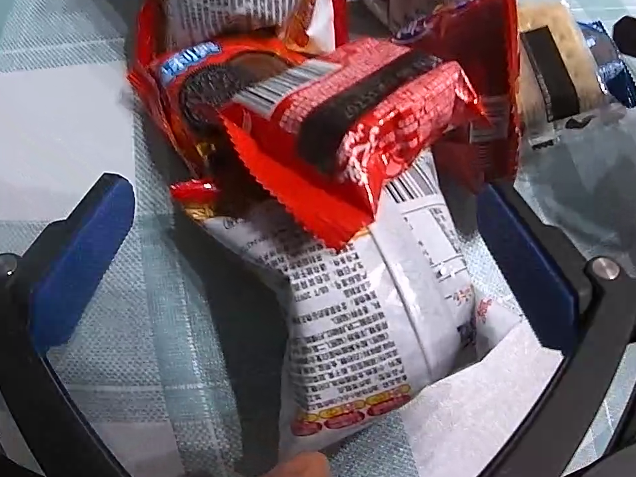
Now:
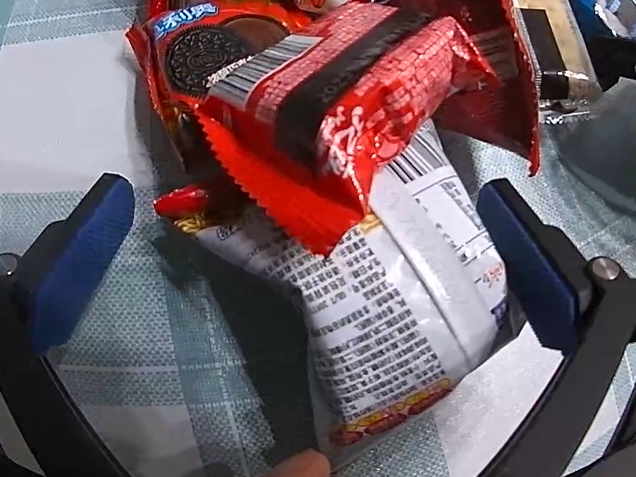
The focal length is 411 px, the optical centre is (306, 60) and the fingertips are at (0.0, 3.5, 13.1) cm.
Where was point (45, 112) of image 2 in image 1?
[35, 139]
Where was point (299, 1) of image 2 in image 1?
[283, 40]
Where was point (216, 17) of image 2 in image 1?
[221, 55]
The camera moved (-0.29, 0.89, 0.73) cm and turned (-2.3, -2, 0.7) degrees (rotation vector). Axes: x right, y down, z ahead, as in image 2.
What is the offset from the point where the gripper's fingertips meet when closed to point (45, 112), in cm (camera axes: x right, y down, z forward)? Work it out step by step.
Match in image 1: (35, 139)
Lens distortion: too large to triangulate
Estimated depth ≈ 13.8 cm
Right of the camera ≈ -10.3 cm
Down from the camera ≈ 2.0 cm
Offset = (right, down, depth) - fingertips = (-10.3, 2.0, 13.8) - (0.0, 3.5, 13.1) = (-10.3, -1.5, 0.7) cm
Between the fingers? no
